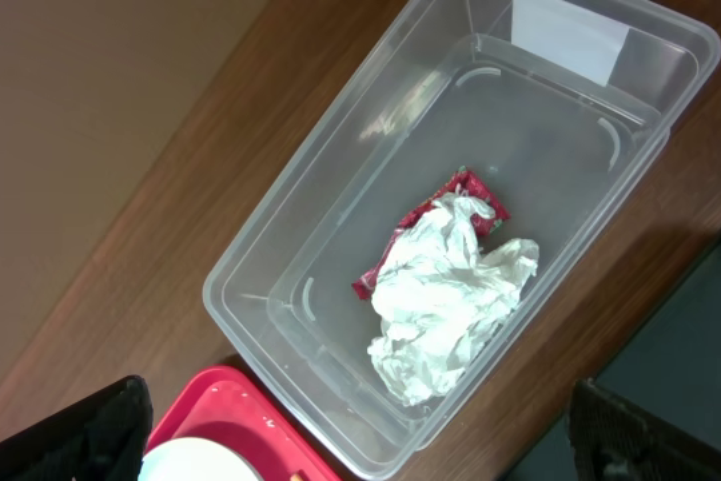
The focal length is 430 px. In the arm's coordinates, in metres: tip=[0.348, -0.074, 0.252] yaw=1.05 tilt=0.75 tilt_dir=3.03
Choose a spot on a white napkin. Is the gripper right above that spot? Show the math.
White napkin: at (449, 301)
Spot straight below the gripper: (473, 365)
Gap right in the picture ≈ -0.014 m
Gap up in the picture ≈ 0.044 m
Picture right, in the arm's axes = (cos(yaw), sin(yaw)) = (cos(1.05), sin(1.05)) = (0.498, 0.867)
Picture up, in the arm's axes = (-sin(yaw), cos(yaw)) = (-0.867, 0.498)
Move = gap right * picture right + gap up * picture up = -0.014 * (0.498, 0.867) + 0.044 * (-0.867, 0.498) = (-0.045, 0.010) m
New position = tip + move = (0.348, -0.074) + (-0.045, 0.010) = (0.303, -0.064) m
Distance to move = sqrt((-0.045)^2 + 0.010^2) = 0.046 m
Lined up (within 0.02 m)? 0.046 >= 0.02, so no
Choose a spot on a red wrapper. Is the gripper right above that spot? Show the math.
Red wrapper: at (370, 277)
Spot straight below the gripper: (473, 365)
Gap right in the picture ≈ -0.080 m
Gap up in the picture ≈ 0.068 m
Picture right, in the arm's axes = (cos(yaw), sin(yaw)) = (cos(1.05), sin(1.05)) = (0.498, 0.867)
Picture up, in the arm's axes = (-sin(yaw), cos(yaw)) = (-0.867, 0.498)
Move = gap right * picture right + gap up * picture up = -0.080 * (0.498, 0.867) + 0.068 * (-0.867, 0.498) = (-0.099, -0.035) m
New position = tip + move = (0.348, -0.074) + (-0.099, -0.035) = (0.249, -0.109) m
Distance to move = sqrt((-0.099)^2 + (-0.035)^2) = 0.105 m
Lined up (within 0.02 m)? 0.105 >= 0.02, so no
